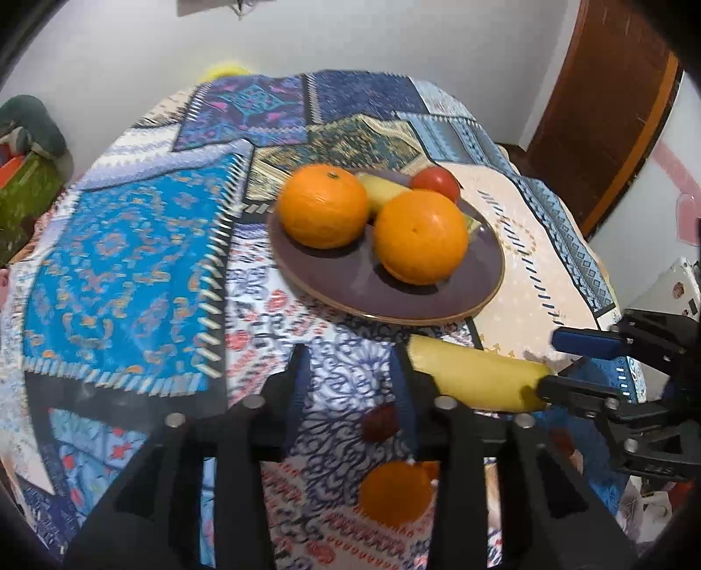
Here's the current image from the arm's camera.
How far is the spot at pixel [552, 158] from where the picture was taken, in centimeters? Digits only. 141.2
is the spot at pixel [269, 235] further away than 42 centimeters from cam No
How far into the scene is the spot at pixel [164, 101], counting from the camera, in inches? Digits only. 11.4
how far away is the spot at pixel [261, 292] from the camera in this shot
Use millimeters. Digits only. 179
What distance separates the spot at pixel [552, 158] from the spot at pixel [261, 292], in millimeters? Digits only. 2172
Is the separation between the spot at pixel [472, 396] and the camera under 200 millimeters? Yes
